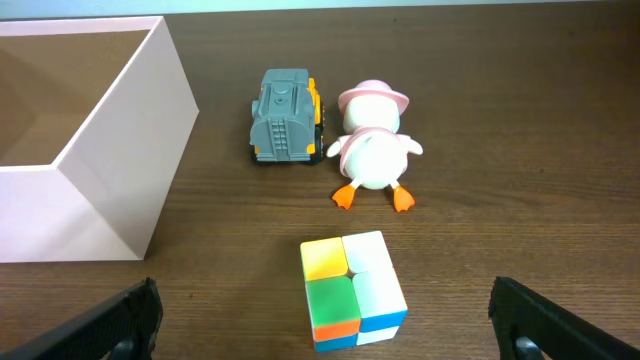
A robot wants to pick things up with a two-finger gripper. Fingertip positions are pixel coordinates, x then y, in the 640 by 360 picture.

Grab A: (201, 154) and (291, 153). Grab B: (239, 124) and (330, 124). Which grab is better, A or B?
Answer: B

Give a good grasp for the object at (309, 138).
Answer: [[244, 119], [326, 116]]

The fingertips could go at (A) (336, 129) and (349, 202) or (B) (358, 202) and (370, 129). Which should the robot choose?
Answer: B

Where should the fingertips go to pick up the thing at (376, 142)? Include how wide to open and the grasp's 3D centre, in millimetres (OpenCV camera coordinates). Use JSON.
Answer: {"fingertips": [[334, 168], [416, 168]], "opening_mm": 68, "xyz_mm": [49, -9, 271]}

